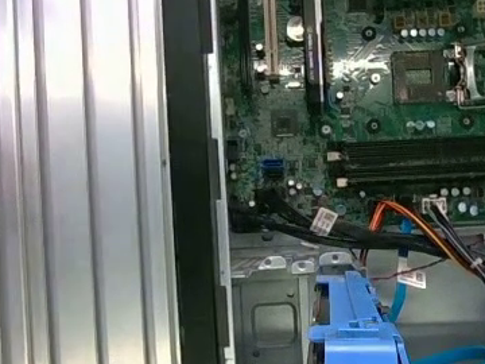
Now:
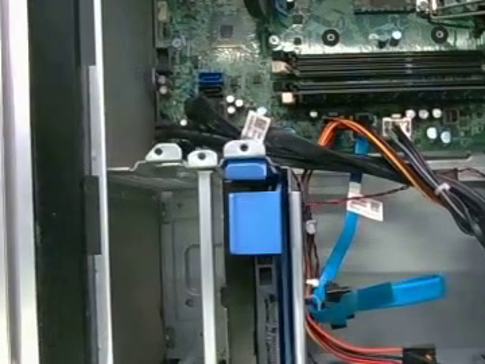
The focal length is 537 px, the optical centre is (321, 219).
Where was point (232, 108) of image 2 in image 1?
[293, 190]
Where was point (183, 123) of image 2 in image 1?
[252, 204]
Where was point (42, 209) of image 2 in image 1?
[184, 314]
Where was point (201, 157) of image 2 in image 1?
[301, 266]
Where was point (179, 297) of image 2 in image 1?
[247, 348]
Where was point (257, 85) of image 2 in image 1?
[313, 168]
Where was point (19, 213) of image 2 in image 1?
[105, 279]
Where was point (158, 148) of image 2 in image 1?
[268, 260]
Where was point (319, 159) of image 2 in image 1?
[374, 241]
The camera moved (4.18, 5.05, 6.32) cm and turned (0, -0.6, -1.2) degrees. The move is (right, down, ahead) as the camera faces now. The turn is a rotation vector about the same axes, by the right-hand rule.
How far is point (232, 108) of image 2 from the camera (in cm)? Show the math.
In image 1: (293, 190)
Lens distortion: small
With the camera's turn undone = (293, 190) rotated by (0, 0.6, 1.2) degrees = (299, 189)
Parallax in y = 189 − 108 = 81 px
Pixels from centre = 189 − 219 = -30 px
Depth = (focal length × move down − pixels from centre × move ahead) ÷ parallax = (537 × 5.05 − (-30) × 6.32) ÷ 81 = (2711.85 − (-189.6)) ÷ 81 = 2901.45 ÷ 81 = 35.8 cm
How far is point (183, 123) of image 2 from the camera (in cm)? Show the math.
In image 1: (252, 204)
Lens distortion: small
With the camera's turn undone = (252, 204) rotated by (0, 0.6, 1.2) degrees = (258, 203)
Parallax in y = 203 − 123 = 80 px
Pixels from centre = 203 − 219 = -16 px
Depth = (focal length × move down − pixels from centre × move ahead) ÷ parallax = (537 × 5.05 − (-16) × 6.32) ÷ 80 = (2711.85 − (-101.12)) ÷ 80 = 2812.97 ÷ 80 = 35.2 cm
